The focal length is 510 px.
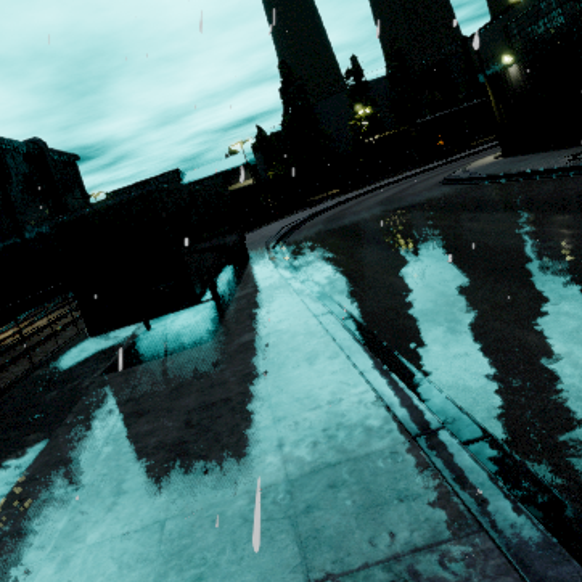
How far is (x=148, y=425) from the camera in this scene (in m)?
7.69

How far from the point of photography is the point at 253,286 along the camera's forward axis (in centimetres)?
1675

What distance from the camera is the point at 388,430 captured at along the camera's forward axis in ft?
18.4

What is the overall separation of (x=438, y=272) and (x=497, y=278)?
197 cm

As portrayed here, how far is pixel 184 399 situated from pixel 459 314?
477 centimetres

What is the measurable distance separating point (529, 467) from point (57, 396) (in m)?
11.4

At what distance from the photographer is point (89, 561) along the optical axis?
482cm

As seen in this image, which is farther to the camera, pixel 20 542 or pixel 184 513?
pixel 20 542

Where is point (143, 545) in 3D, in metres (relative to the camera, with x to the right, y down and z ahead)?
(-1.37, 2.31, 4.83)

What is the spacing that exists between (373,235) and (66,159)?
51.2 metres

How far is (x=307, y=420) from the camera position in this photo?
6.33 meters

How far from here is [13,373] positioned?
15378mm

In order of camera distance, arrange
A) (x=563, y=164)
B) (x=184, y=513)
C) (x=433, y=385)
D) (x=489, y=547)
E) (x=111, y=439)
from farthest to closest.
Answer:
(x=563, y=164)
(x=111, y=439)
(x=433, y=385)
(x=184, y=513)
(x=489, y=547)

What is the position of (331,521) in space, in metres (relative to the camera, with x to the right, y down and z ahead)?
(0.29, 1.83, 4.45)

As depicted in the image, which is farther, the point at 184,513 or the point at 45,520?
the point at 45,520

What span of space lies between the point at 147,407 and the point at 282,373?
2.34 m

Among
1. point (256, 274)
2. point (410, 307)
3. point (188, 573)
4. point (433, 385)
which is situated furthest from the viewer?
point (256, 274)

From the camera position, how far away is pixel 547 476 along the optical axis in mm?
4720

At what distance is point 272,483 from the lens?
5244mm

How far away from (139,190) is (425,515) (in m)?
8.75

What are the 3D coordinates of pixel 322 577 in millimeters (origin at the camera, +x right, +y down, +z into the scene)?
(186, 1983, 3899)

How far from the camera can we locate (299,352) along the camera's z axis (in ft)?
29.0

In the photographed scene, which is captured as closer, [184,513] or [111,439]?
[184,513]
